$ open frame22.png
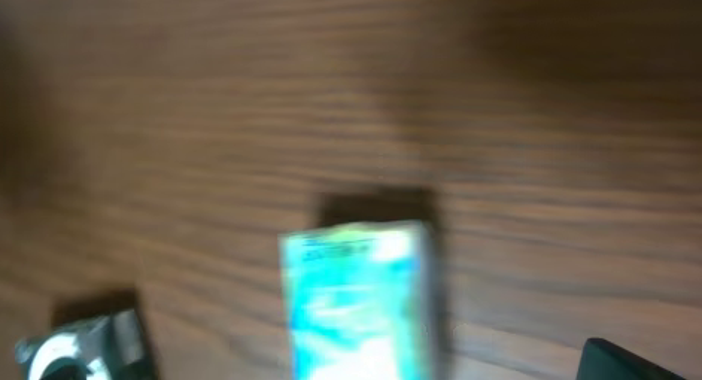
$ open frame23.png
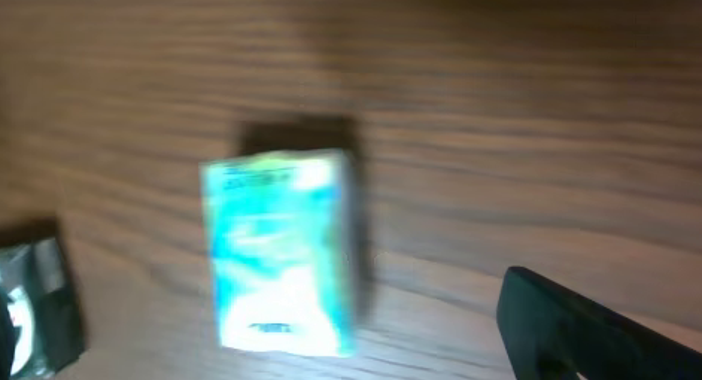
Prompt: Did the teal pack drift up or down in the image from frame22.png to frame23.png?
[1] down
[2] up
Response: 2

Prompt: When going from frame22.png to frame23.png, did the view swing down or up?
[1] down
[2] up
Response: 1

